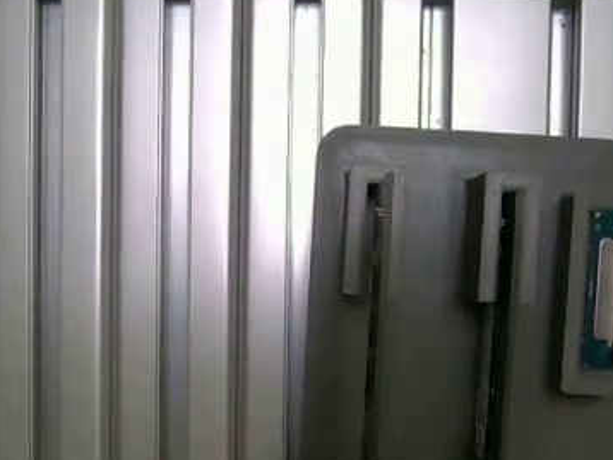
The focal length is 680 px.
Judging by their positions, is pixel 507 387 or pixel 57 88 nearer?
pixel 507 387

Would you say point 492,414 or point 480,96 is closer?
point 492,414

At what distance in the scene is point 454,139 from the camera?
0.203 metres

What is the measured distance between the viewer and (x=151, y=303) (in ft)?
0.690

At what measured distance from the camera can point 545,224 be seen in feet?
0.656

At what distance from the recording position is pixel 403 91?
0.212 meters

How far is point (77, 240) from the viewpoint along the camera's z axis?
0.692 feet

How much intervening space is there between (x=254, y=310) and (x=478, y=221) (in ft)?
0.240

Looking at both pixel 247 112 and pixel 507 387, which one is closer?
pixel 507 387

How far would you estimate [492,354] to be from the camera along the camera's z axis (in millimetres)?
185

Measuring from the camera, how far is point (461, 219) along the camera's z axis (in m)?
0.201

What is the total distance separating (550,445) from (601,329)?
40 mm

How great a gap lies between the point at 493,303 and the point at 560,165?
0.050 metres

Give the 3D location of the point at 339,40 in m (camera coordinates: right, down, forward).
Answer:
(0.010, -0.058, 0.213)

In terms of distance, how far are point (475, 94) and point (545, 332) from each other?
0.248ft

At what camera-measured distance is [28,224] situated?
0.695 feet

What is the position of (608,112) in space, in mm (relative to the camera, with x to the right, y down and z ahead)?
(93, -36, 210)

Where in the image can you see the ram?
[372,366]
